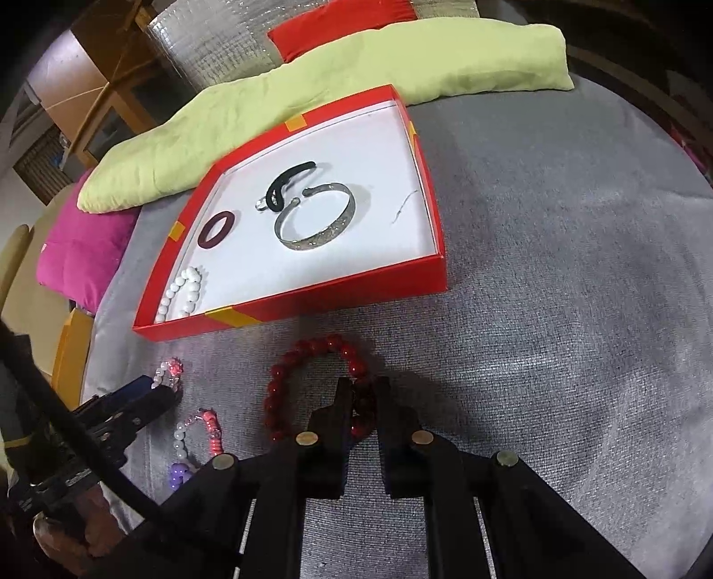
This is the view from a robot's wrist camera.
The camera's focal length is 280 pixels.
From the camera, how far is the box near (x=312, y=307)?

14.8 cm

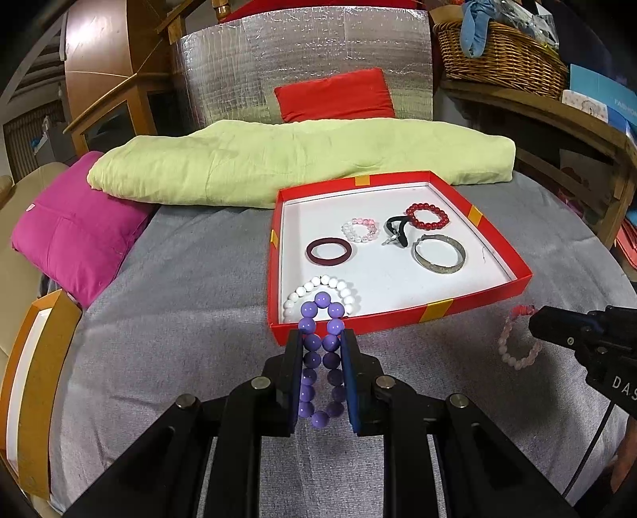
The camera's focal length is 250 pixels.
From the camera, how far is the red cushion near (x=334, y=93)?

69.4 cm

